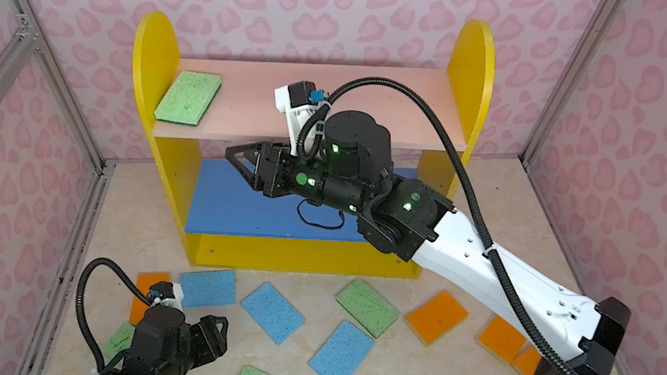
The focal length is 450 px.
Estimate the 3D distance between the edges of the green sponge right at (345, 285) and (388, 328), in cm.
12.2
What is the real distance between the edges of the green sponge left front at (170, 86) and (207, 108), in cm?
8.2
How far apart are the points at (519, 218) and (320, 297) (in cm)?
54.2
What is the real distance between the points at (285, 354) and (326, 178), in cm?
48.6
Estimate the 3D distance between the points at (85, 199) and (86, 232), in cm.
13.8
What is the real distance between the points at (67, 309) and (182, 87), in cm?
56.3
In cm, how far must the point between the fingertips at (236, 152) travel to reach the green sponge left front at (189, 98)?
15.7
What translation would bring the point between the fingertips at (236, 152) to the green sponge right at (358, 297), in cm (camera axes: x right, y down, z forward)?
22.0, 27.3, 31.0
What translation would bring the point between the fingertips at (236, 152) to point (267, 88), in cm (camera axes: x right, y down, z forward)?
4.6, -7.6, -6.1
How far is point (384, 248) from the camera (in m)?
0.501
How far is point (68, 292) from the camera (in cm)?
100.4
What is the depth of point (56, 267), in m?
1.080
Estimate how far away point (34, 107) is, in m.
0.991
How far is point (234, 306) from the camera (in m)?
0.964
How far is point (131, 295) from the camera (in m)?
0.698
